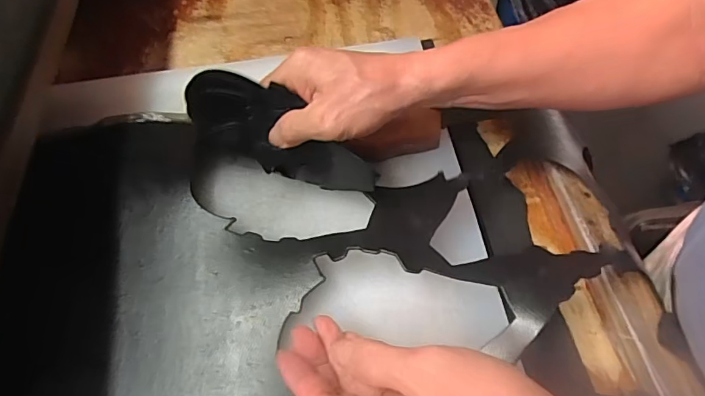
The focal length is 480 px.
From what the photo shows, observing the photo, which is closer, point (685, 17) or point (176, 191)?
point (685, 17)

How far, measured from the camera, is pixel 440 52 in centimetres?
33.9

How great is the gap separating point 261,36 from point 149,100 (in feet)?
0.540

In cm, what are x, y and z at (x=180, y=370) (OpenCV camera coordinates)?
(-11.7, 11.7, 32.9)

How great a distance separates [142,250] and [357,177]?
0.177 metres

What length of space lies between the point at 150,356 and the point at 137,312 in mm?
36

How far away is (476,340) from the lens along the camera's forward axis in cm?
32.8

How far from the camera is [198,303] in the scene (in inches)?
13.82

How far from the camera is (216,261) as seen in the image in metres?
0.365

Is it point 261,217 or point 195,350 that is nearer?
point 195,350

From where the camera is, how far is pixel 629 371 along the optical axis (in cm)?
34.6

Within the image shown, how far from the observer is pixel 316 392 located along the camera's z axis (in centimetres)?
26.2

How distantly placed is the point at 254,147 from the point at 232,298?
0.400 feet

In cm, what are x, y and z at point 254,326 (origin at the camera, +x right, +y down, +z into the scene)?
(-6.9, 9.0, 33.8)

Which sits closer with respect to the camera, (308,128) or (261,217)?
(308,128)

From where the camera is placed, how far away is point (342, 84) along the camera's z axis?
0.332 metres

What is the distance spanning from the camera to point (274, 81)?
1.166 ft

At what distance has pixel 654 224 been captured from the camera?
1.443 ft

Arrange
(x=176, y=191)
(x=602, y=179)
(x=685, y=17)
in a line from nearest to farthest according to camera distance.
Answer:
(x=685, y=17) → (x=176, y=191) → (x=602, y=179)

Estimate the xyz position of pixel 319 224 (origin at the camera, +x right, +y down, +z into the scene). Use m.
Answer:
(-0.027, 0.022, 0.402)

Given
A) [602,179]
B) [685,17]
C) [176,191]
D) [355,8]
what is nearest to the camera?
[685,17]

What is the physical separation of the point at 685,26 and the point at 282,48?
0.402 m

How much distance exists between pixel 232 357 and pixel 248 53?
37.9cm
